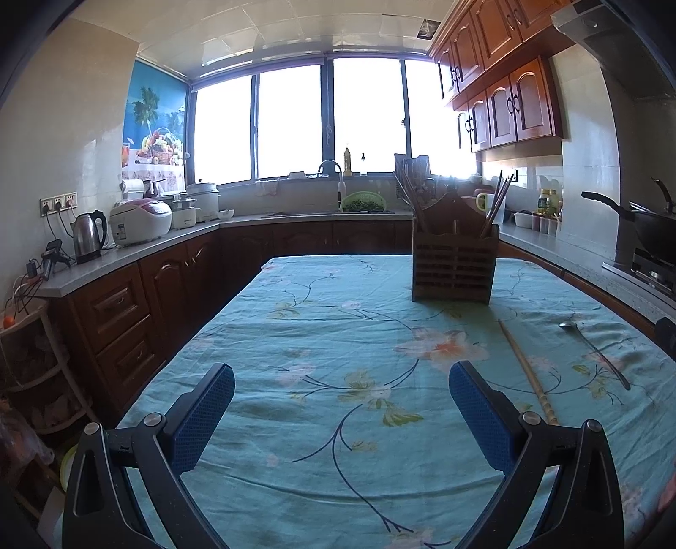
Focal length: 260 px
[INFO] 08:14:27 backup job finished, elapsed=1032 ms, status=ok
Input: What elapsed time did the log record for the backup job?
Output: The backup job took 1032 ms.
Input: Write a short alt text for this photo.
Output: Open robot gripper over a kitchen table
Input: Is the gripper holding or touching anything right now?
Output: No, its jaws are open with nothing held between them.
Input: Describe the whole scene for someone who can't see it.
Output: This is a home kitchen with reddish-brown wooden cabinets, a long counter with small appliances, and bright windows along the back. In front is a table covered with a light blue floral cloth, with a brown slatted utensil holder, a spoon and a long thin stick on it. A black pan sits on the stove at the right, and two dark gripper jaws reach in from the bottom.
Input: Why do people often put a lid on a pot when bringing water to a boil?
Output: A lid traps heat and steam, so the water boils sooner.
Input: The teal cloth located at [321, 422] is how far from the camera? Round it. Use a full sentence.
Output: The depth at the teal cloth located at [321, 422] is 0.2 m.
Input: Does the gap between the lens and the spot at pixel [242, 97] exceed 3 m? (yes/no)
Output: No
